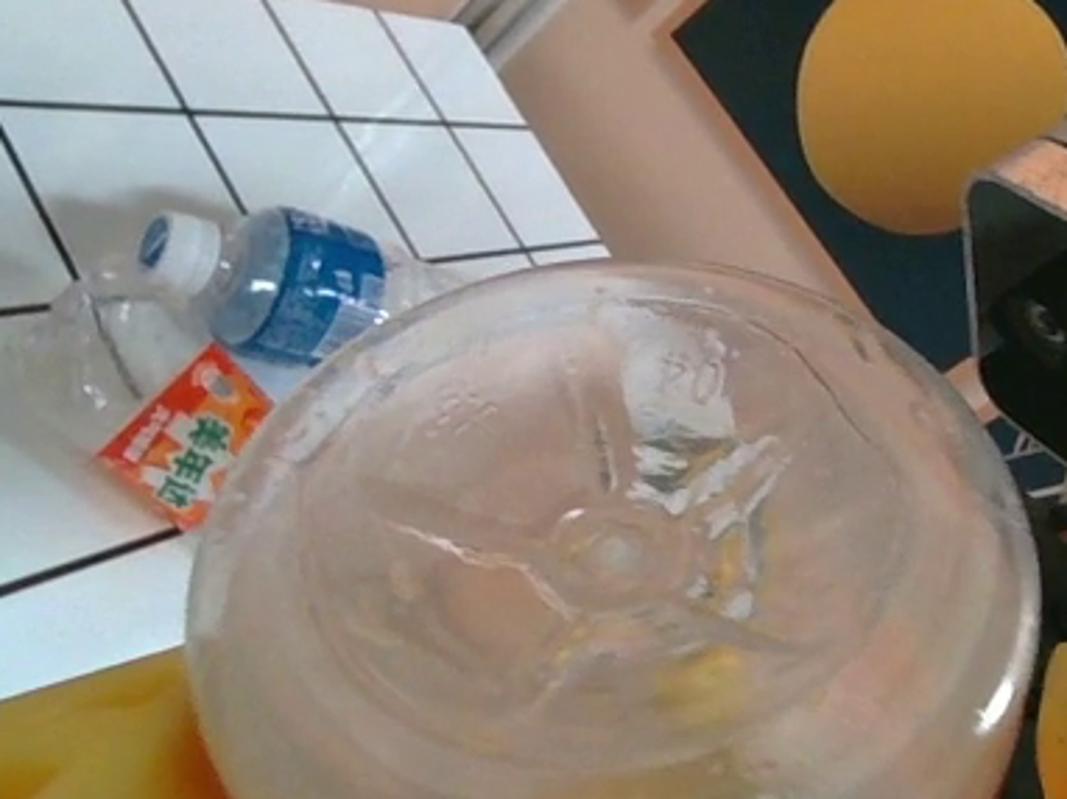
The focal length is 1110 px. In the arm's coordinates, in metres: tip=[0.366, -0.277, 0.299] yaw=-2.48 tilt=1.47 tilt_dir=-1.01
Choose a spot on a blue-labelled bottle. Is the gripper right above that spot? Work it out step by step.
Blue-labelled bottle: at (283, 286)
Spot straight below the gripper: (664, 693)
Error right in the picture ≈ 0.011 m, after correcting for the viewing angle (in raw pixels, the point is left of the landing spot)
Error up in the picture ≈ 0.303 m
Picture right, in the arm's axes = (cos(yaw), sin(yaw)) = (cos(-2.48), sin(-2.48)) = (-0.789, -0.614)
Picture up, in the arm's axes = (-sin(yaw), cos(yaw)) = (0.614, -0.789)
Move = error right × picture right + error up × picture up = 0.011 × (-0.789, -0.614) + 0.303 × (0.614, -0.789) = (0.177, -0.246) m
Goal = tip + move = (0.366, -0.277) + (0.177, -0.246) = (0.543, -0.523) m
Distance to move = √(0.177² + (-0.246)²) = 0.303 m
Lined up (within 0.02 m)? 0.303 ≥ 0.02, so no
